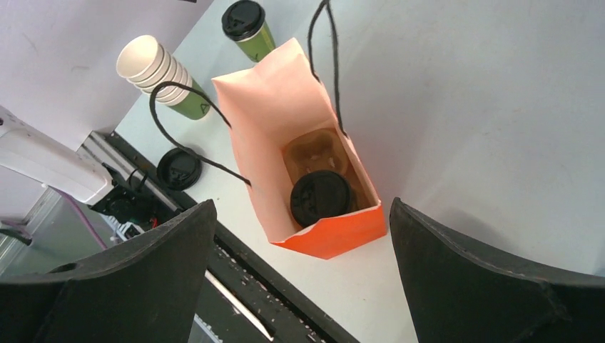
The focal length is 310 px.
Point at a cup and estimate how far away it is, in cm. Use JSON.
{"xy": [246, 31], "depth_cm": 58.4}
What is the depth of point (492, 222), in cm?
46.9
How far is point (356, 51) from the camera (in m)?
0.631
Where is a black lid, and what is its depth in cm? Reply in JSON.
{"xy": [322, 193], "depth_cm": 42.0}
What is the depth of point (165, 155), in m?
0.653
